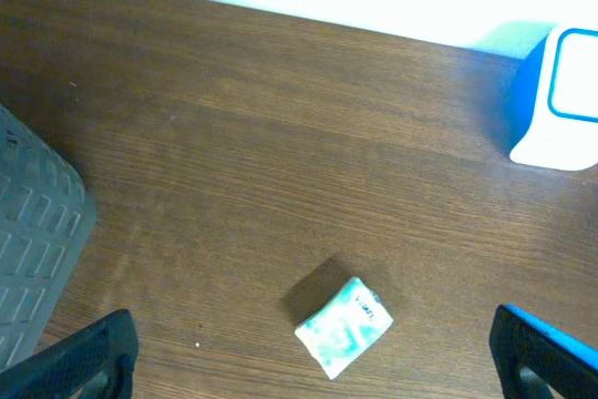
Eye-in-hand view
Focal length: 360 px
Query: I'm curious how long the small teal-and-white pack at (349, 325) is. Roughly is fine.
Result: about 8 centimeters
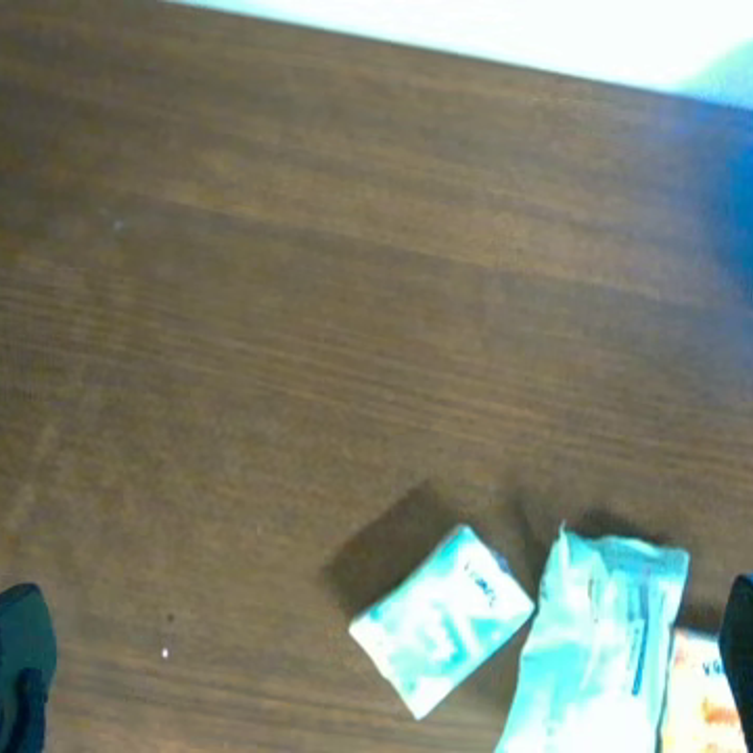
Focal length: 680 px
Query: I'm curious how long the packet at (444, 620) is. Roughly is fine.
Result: about 8 centimeters
